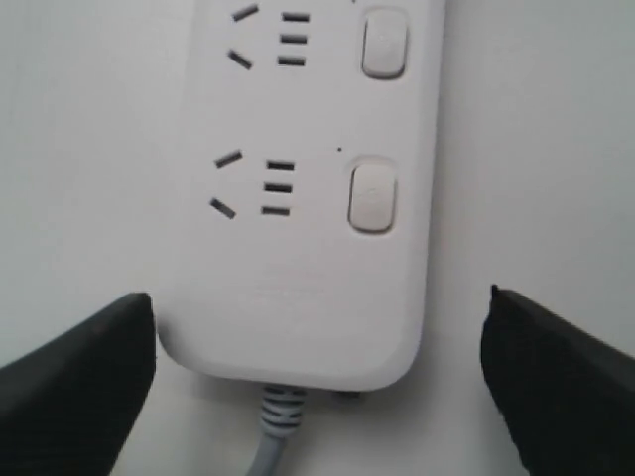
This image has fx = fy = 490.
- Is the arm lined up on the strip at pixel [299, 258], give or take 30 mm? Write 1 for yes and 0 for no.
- 1
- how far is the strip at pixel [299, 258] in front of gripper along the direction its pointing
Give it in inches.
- ~0.5 in
